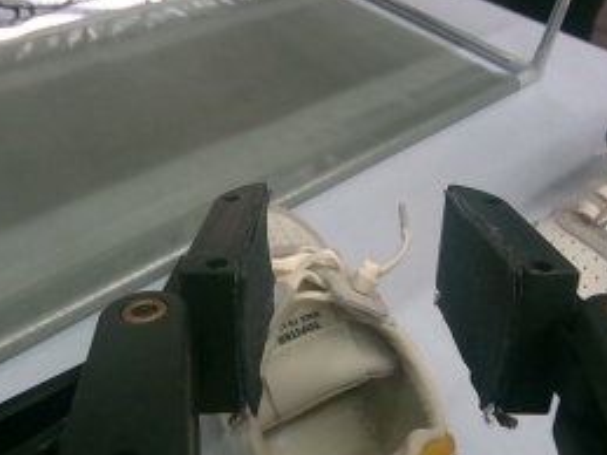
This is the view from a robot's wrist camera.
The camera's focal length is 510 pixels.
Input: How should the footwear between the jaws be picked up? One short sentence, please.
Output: Grip it gently by its sides, keeping the loose lace clear of the jaws.
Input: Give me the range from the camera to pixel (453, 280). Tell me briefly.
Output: Measured from the camera, pixel (453, 280) is 0.095 m away.
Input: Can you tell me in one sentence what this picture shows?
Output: Two black gripper jaws hover over a cream lace-up shoe on a white surface, with part of another shoe at the right and a grey-green flat panel behind.
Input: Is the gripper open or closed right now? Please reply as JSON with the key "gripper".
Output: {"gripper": "open"}
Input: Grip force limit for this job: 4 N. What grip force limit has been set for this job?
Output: 4 N
